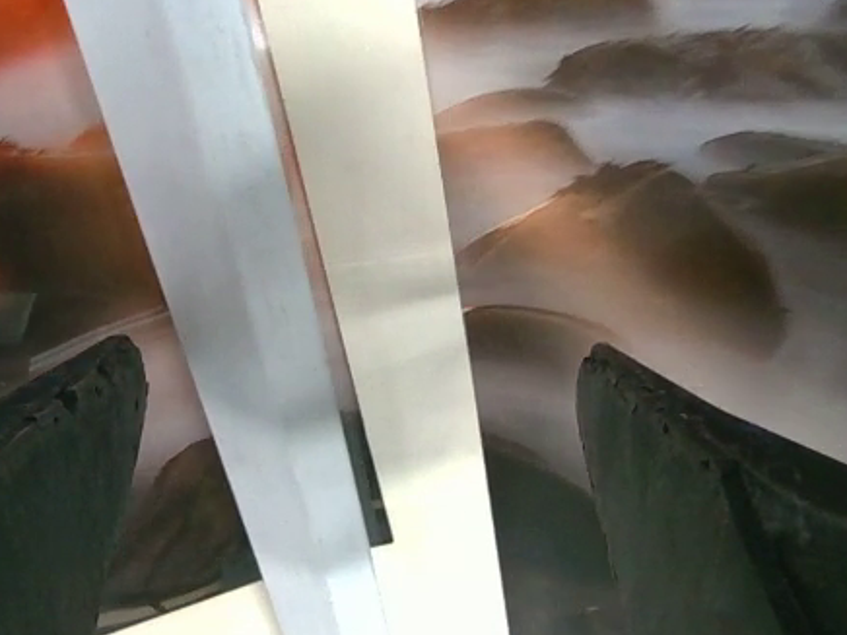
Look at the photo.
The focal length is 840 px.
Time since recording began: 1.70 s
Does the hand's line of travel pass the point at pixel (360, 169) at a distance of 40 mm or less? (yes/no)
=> yes
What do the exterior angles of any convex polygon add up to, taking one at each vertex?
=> They always add up to 360 degrees.
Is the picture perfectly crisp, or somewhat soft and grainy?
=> Somewhat soft and grainy
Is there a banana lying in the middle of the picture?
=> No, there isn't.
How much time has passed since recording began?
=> 1.70 s
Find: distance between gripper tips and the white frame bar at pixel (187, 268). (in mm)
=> 33
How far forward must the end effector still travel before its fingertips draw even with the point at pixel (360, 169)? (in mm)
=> 27
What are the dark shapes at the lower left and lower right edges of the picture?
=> Gripper fingers
